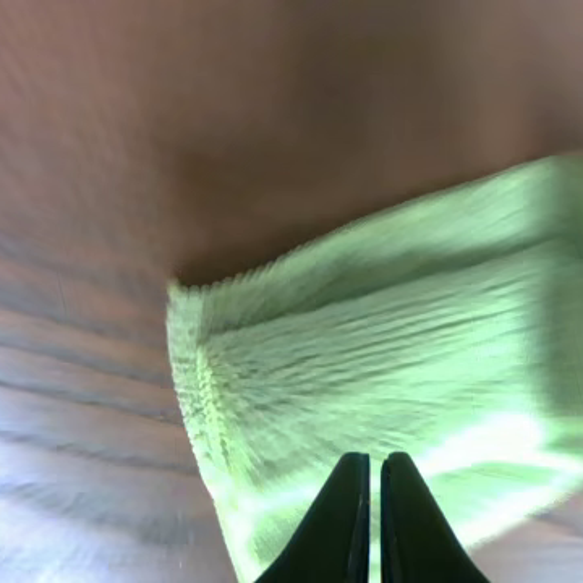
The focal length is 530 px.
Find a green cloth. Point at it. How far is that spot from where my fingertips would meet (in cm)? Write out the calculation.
Where the fingertips would meet: pixel (365, 478), depth ≈ 9.5 cm
Green cloth: pixel (517, 334), depth ≈ 19.2 cm
Ahead = object depth - fingertip depth = 19.2 - 9.5 = 9.7 cm
Right of the fingertips ≈ 5.4 cm
Down from the fingertips ≈ -1.8 cm
Total distance = sqrt(ahead^2 + right^2 + down^2) = sqrt(9.7^2 + 5.4^2 + (-1.8)^2) = 11.2 cm
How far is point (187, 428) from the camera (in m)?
0.149
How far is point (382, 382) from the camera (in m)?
0.171
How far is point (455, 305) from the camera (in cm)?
18.0
